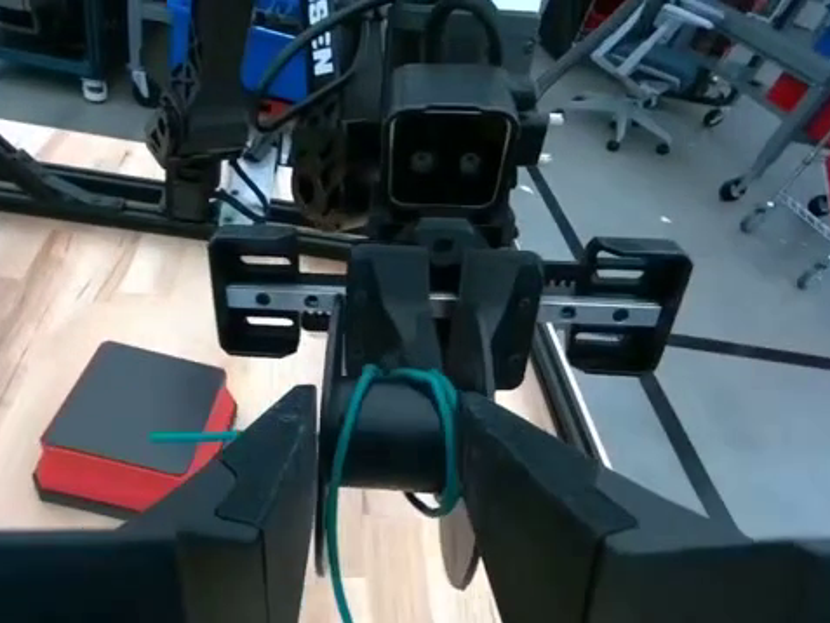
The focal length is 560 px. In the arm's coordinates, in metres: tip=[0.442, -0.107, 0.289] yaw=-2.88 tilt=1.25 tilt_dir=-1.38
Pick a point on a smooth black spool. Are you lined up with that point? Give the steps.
Smooth black spool: pixel (390, 434)
Spot straight below the gripper: (360, 488)
Error right in the picture ~ 0.005 m
Error up in the picture ~ 0.009 m
Picture right, in the arm's axes = (cos(yaw), sin(yaw)) = (cos(-2.88), sin(-2.88)) = (-0.966, -0.259)
Picture up, in the arm's axes = (-sin(yaw), cos(yaw)) = (0.259, -0.966)
Move = error right * picture right + error up * picture up = 0.005 * (-0.966, -0.259) + 0.009 * (0.259, -0.966) = (-0.002, -0.010) m
Target = tip + move = (0.442, -0.107) + (-0.002, -0.010) = (0.440, -0.117) m
Length of the move = sqrt((-0.002)**2 + (-0.010)**2) = 0.010 m
Lined up (within 0.02 m)? 0.010 < 0.02, so yes
